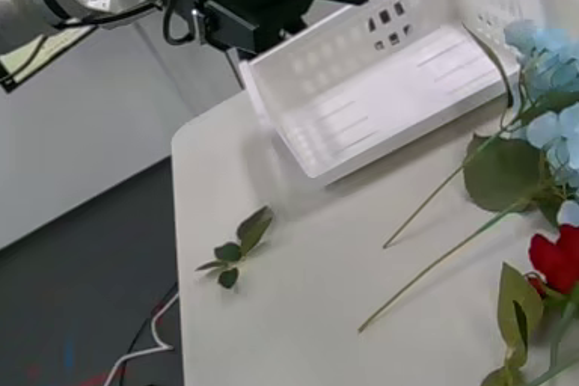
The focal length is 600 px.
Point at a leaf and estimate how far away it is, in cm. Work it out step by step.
Position in the image: (502, 172)
Endpoints: (463, 172), (541, 178)
Size in pixels = sqrt((541 - 463)^2 + (178 - 172)^2) = 78 px
Physical size ≈ 7.9 cm
Depth = focal length * physical size / size in pixels = 600 * 7.9 / 78 = 60.8 cm
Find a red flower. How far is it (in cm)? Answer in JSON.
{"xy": [563, 267], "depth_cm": 46.0}
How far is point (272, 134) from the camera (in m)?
0.76
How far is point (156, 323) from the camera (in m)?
2.02
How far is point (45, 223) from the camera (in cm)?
301.8
